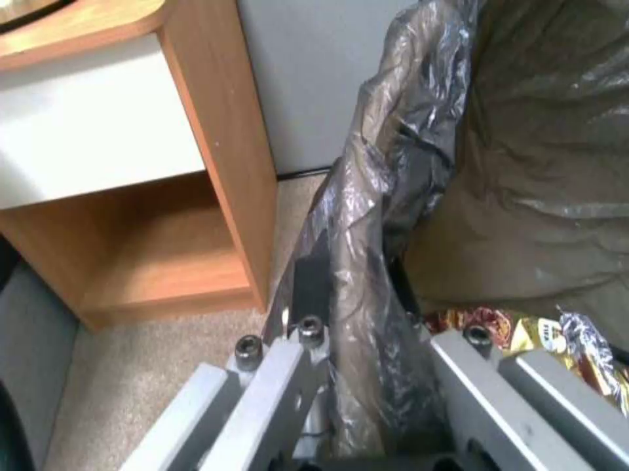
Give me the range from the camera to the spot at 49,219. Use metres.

0.613

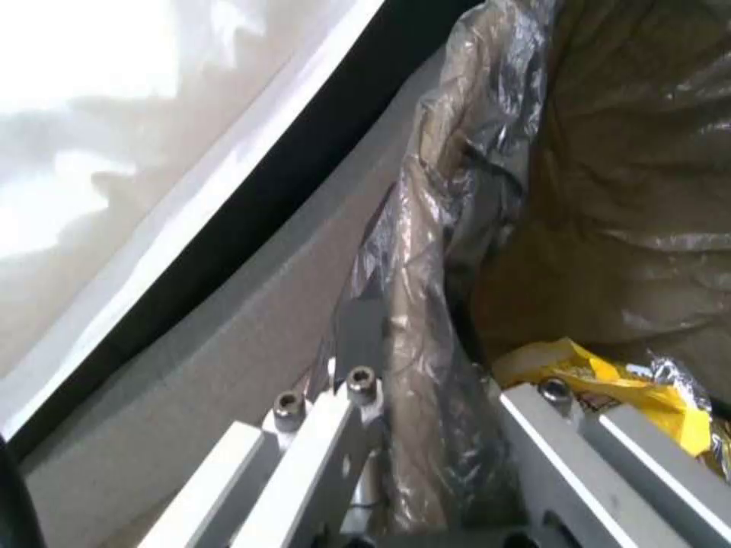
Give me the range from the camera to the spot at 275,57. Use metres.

0.286

